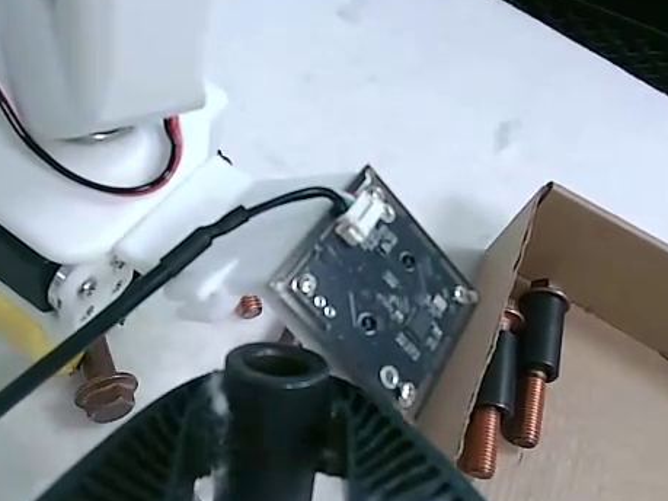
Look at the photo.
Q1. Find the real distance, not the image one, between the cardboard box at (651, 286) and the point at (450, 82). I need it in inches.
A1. roughly 6 in

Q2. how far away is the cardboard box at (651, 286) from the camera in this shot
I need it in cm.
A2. roughly 29 cm

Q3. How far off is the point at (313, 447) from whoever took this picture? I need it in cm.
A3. roughly 12 cm

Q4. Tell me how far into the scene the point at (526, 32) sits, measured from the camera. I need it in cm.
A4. roughly 43 cm

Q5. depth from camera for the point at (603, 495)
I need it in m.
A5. roughly 0.26 m

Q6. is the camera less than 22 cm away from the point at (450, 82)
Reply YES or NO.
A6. NO

